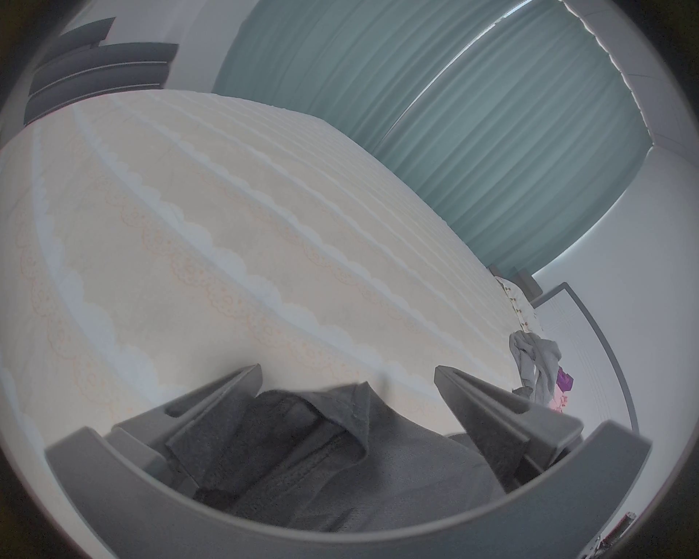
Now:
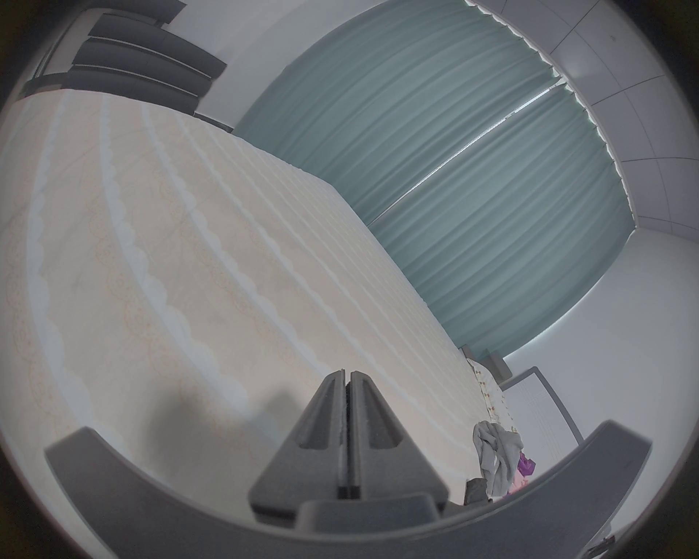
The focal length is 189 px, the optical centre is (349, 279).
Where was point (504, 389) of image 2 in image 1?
[535, 306]
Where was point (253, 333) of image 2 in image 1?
[250, 217]
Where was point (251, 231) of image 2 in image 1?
[238, 148]
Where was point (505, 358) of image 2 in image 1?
[534, 275]
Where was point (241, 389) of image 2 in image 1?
[238, 259]
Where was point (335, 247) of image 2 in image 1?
[333, 161]
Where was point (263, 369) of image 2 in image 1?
[261, 243]
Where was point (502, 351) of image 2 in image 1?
[530, 268]
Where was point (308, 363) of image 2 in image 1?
[314, 242]
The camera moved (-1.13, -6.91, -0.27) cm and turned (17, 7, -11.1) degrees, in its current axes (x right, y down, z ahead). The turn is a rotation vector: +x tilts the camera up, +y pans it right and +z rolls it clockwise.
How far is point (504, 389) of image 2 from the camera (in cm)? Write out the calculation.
Same point in image 1: (535, 306)
Lens distortion: too large to triangulate
Depth by eye: about 109.6 cm
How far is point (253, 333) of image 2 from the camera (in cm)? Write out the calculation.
Same point in image 1: (250, 217)
Lens distortion: too large to triangulate
Depth by eye: about 14.0 cm
